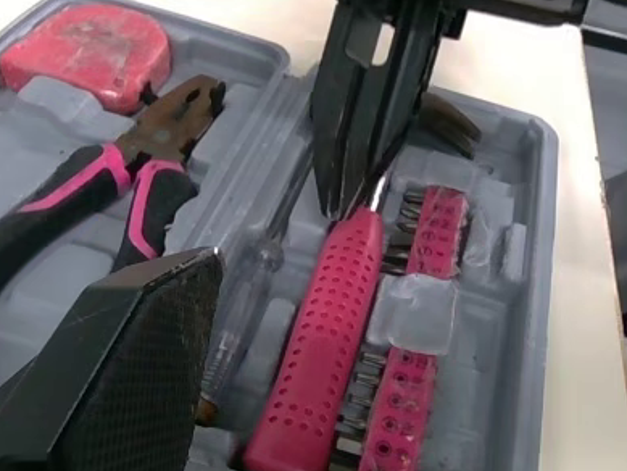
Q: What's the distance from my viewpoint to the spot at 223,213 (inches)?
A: 9.1 inches
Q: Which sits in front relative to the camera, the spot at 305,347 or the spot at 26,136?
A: the spot at 305,347
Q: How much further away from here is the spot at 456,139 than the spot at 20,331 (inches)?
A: 2.6 inches
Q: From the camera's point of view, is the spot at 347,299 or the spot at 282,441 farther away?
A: the spot at 347,299
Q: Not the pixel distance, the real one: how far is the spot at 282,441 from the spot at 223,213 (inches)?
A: 3.5 inches
